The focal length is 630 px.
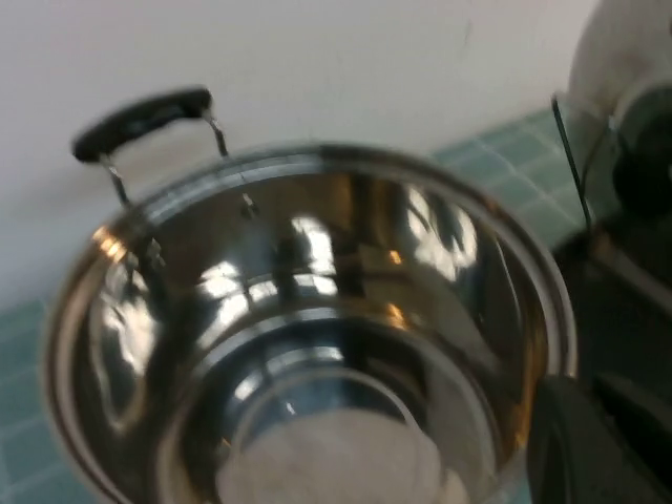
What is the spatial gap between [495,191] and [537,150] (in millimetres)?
81

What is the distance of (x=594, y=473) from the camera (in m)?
0.079

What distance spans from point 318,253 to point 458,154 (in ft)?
0.899

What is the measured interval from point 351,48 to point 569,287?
25.2 cm

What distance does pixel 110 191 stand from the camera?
479 mm

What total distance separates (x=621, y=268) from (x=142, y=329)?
1.220 ft

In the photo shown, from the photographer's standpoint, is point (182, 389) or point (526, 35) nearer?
point (182, 389)

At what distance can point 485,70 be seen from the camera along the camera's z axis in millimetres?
543

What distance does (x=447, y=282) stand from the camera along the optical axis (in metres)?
0.413

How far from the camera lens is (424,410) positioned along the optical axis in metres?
0.416

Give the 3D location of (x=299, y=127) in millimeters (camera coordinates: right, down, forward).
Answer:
(-26, -106, 505)

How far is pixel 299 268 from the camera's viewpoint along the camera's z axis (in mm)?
438

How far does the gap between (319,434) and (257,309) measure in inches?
3.69

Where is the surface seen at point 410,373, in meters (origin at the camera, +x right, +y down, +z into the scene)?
(0.053, 0.077, 0.431)

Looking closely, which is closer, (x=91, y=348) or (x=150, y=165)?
(x=91, y=348)

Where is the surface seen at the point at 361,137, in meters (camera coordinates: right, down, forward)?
(0.025, -0.104, 0.535)

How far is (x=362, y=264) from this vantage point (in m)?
0.435

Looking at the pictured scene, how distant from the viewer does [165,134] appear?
0.465 meters

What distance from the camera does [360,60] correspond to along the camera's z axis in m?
0.489

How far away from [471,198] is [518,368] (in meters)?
0.102

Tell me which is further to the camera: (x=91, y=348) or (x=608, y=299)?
(x=608, y=299)
